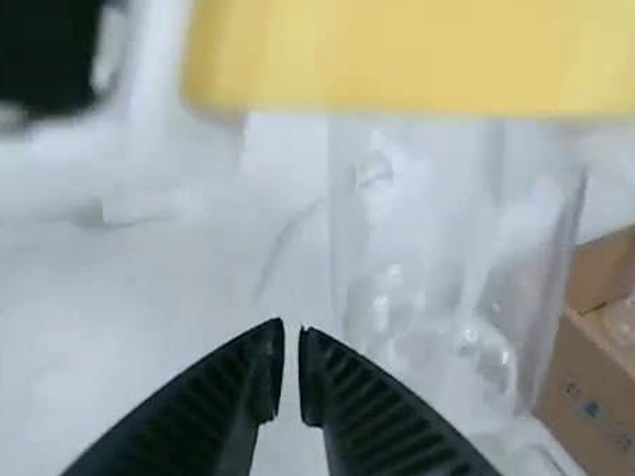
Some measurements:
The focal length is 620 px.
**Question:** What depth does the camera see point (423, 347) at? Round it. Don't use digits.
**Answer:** eleven inches

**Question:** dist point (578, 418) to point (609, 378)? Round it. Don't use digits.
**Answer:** one inch

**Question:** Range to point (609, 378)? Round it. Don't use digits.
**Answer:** eight inches

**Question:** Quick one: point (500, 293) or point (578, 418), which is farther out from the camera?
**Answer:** point (500, 293)

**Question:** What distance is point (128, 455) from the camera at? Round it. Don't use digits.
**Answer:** four inches

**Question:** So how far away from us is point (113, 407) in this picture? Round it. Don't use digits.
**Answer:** nine inches

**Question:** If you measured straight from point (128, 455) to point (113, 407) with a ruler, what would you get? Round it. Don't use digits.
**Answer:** six inches

